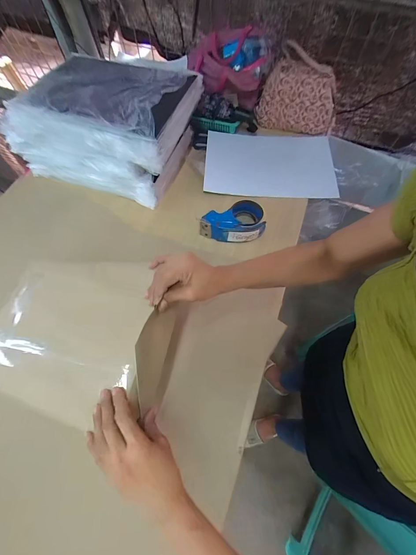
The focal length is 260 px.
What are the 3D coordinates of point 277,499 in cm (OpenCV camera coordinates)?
(31.1, 99.1, 117.0)

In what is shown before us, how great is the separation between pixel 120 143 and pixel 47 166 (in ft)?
1.032

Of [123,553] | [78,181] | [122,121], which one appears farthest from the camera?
[78,181]

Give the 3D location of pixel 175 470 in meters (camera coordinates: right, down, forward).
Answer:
(-0.038, 0.226, 0.307)

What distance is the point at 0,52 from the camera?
1214 millimetres

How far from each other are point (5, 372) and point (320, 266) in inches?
22.13

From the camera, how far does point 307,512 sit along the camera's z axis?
115.7 centimetres

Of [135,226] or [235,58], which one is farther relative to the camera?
[235,58]

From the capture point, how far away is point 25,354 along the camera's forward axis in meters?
0.449

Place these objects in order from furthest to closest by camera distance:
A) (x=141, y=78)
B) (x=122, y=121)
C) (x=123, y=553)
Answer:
(x=141, y=78) > (x=122, y=121) > (x=123, y=553)

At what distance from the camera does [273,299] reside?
23.24 inches

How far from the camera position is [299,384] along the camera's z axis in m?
1.382

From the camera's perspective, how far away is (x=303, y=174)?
1.041 metres

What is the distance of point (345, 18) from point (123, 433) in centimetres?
115.1

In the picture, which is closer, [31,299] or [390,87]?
[31,299]

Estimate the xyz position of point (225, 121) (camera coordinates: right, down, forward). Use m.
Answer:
(0.058, -0.510, 0.855)

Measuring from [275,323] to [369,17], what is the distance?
38.19 inches

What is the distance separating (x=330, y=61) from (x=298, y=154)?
286 mm

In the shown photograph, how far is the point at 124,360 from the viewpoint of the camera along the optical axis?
1.324ft

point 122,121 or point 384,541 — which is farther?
point 384,541

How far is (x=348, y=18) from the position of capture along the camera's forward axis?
75.9 centimetres

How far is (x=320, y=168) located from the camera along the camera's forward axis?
1.015 m

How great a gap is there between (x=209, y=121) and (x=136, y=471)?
936 millimetres
